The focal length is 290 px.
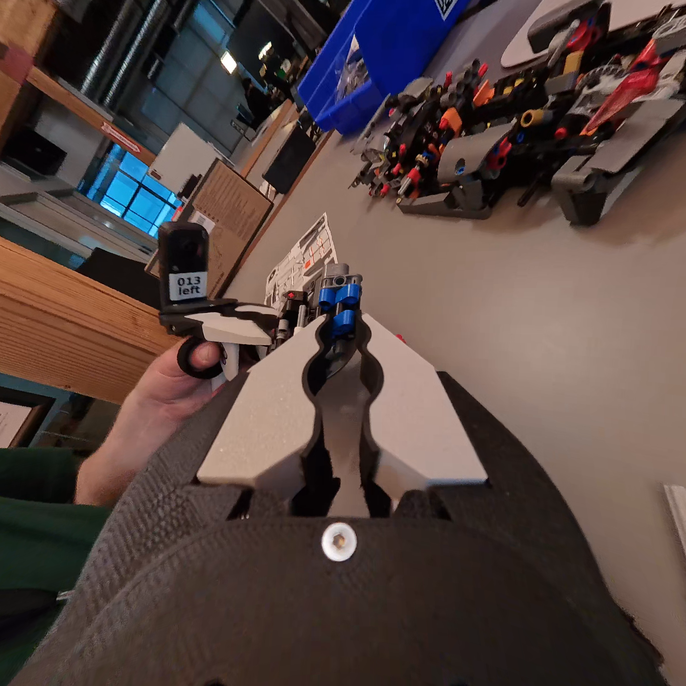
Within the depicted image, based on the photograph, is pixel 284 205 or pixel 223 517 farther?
pixel 284 205

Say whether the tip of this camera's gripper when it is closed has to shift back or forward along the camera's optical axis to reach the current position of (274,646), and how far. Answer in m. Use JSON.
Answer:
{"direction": "back", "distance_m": 0.114}

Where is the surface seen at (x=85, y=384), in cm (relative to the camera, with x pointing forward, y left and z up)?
(58.8, 52.6, -8.4)

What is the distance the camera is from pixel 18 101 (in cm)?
345.2

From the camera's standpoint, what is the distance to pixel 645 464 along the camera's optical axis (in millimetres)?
98

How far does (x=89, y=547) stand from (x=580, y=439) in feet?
1.293

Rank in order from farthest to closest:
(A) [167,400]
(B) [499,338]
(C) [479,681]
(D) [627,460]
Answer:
(A) [167,400] → (B) [499,338] → (D) [627,460] → (C) [479,681]

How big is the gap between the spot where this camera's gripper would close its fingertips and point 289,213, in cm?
49.8

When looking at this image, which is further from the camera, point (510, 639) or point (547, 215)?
point (547, 215)

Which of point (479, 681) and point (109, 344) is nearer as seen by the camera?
point (479, 681)

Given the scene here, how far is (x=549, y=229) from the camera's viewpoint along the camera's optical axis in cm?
16.2

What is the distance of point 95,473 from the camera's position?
0.337 metres

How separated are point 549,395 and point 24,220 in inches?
192.58

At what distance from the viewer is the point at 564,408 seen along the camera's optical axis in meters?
0.121

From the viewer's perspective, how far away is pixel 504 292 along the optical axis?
6.47 inches

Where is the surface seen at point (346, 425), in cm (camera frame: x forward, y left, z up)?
(20.6, -0.3, -5.9)

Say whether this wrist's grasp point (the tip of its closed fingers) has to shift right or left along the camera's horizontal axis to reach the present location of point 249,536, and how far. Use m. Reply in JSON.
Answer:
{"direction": "left", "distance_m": 0.017}

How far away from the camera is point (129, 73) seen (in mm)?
4727

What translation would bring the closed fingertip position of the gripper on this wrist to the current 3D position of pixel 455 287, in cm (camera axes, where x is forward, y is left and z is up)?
(3.9, -7.4, 2.2)

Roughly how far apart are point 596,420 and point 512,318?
6.1 cm

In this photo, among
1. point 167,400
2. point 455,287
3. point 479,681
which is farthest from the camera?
point 167,400

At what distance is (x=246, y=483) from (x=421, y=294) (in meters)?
0.180

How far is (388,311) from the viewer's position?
0.229m

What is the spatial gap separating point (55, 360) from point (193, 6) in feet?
23.835

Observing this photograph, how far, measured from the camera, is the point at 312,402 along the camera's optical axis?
8.3cm

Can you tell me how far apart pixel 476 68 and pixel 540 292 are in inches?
6.34

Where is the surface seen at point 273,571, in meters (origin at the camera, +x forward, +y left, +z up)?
(0.046, 0.011, -0.036)
